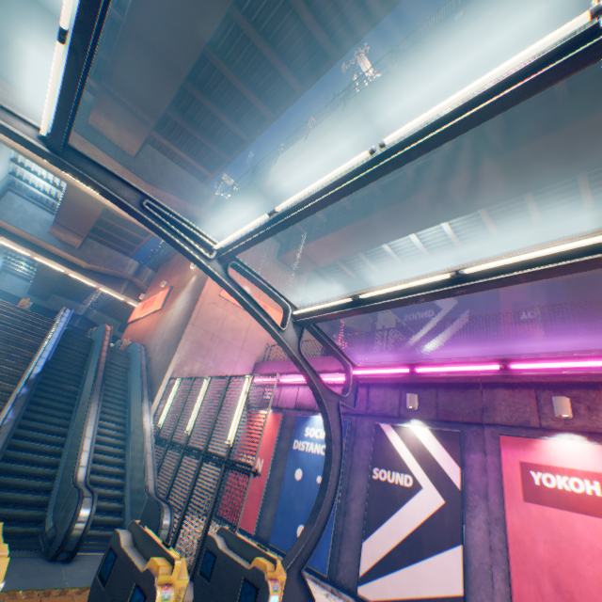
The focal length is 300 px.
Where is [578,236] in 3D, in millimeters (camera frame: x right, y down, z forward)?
(11907, -2769, 12938)

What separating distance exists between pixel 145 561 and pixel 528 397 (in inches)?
339

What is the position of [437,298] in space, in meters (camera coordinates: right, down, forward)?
(2.79, -0.05, 6.14)

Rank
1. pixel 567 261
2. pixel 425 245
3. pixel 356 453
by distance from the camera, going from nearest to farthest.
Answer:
pixel 567 261 → pixel 356 453 → pixel 425 245

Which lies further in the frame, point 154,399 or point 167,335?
point 167,335

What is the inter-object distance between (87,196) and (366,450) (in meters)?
18.9

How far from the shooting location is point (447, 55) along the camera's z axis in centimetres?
995

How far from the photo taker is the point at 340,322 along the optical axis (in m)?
23.5

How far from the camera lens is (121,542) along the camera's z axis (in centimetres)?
486

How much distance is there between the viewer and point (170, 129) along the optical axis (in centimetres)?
1475

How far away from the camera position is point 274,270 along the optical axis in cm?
1908

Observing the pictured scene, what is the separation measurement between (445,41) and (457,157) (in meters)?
3.90

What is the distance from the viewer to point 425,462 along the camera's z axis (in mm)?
8258

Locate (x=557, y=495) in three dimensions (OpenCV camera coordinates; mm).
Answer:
(5329, 4038, 6258)

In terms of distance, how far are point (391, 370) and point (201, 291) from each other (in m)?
10.4

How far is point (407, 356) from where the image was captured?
1038cm

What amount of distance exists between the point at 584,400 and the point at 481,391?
2100 millimetres

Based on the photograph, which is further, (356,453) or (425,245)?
(425,245)

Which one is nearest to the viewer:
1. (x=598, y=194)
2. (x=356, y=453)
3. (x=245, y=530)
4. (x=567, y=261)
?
(x=567, y=261)

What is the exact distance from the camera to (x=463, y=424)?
8195mm

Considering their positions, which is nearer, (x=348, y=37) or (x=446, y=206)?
(x=348, y=37)

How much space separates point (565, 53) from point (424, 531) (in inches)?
371

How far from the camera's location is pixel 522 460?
6.89 m
